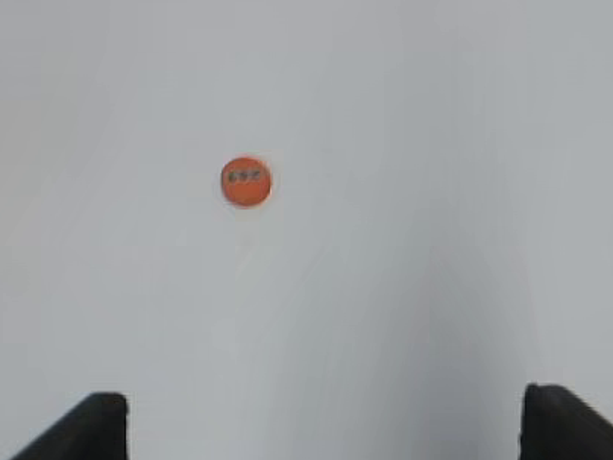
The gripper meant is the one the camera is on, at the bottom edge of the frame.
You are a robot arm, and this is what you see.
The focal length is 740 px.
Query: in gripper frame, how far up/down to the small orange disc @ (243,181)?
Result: down by 51mm
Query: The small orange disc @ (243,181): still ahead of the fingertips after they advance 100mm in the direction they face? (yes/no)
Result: yes
